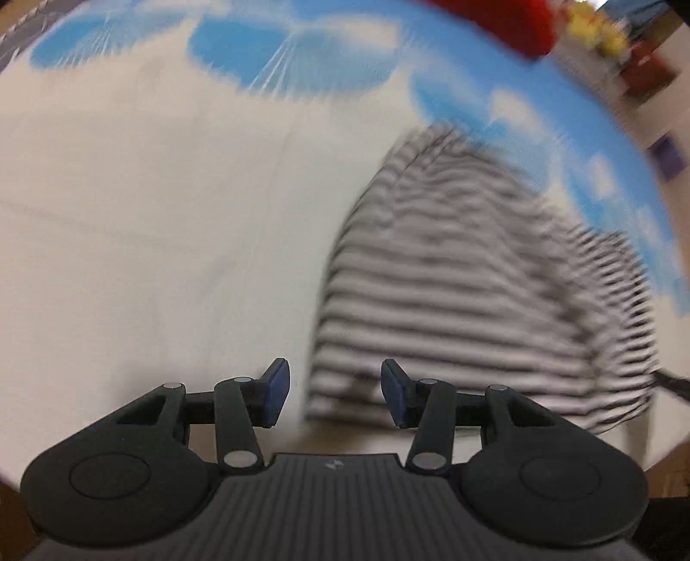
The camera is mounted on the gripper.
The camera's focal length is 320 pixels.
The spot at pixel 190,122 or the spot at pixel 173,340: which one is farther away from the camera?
spot at pixel 190,122

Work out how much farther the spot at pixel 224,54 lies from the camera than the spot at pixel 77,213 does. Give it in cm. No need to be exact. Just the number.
9

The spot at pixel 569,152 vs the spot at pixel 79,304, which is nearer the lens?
spot at pixel 79,304

